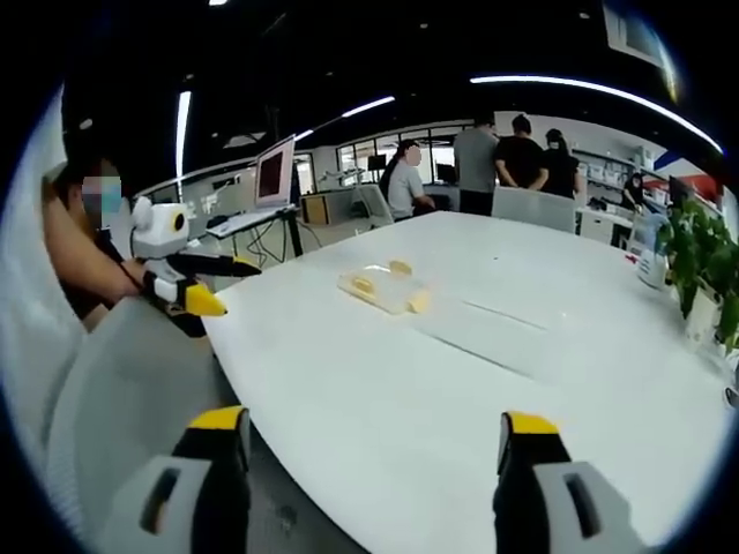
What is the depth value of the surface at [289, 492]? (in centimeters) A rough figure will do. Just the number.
15
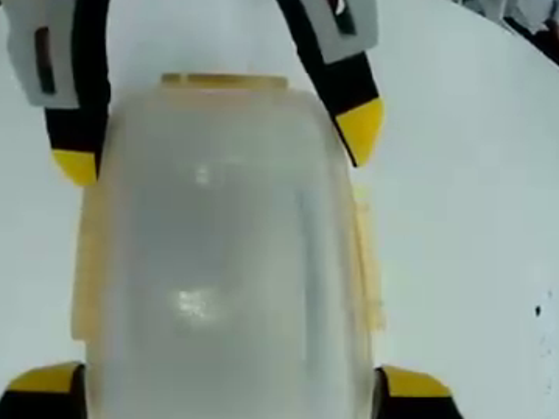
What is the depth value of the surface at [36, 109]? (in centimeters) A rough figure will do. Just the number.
20
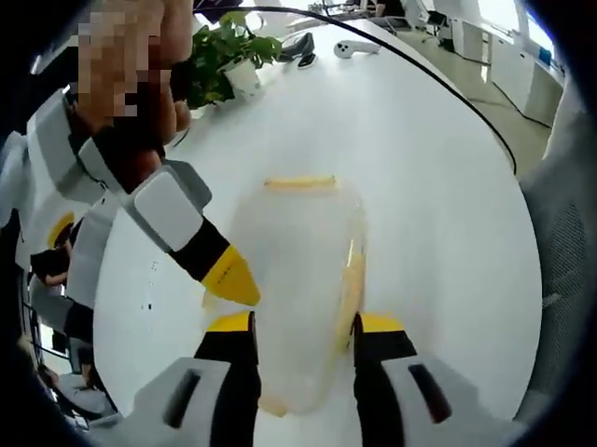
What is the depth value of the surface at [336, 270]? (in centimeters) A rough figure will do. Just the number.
19
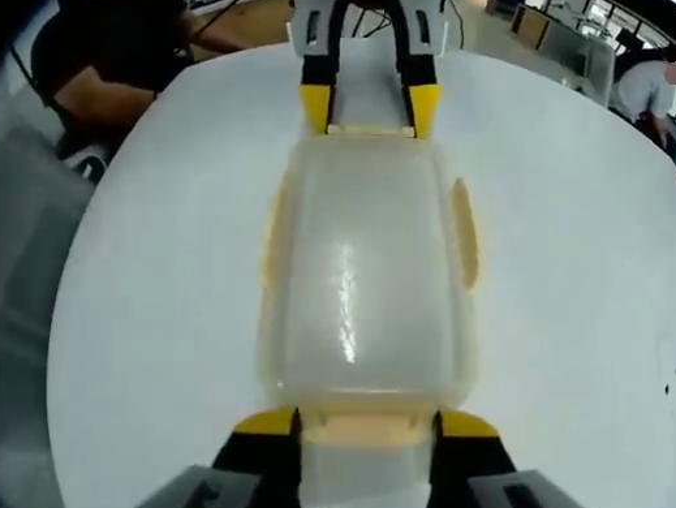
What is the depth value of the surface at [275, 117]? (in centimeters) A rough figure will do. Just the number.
22
